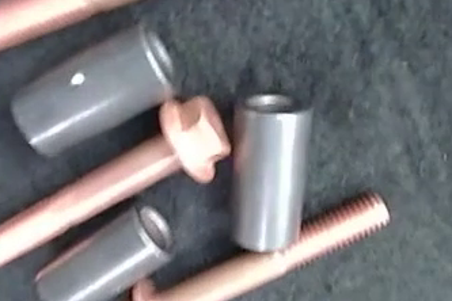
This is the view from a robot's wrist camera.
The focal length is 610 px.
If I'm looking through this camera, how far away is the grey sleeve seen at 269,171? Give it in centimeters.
Approx. 15.3 cm.
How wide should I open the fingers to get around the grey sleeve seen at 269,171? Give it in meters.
Approx. 0.019 m.
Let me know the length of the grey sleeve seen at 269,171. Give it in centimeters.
Approx. 4.0 cm.
